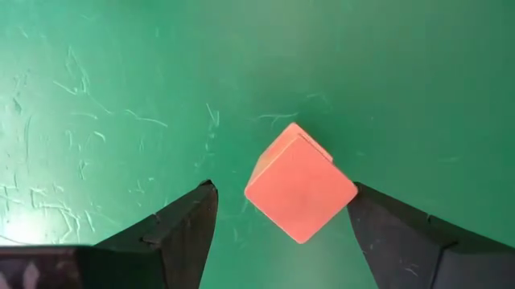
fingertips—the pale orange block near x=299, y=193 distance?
1.4 cm

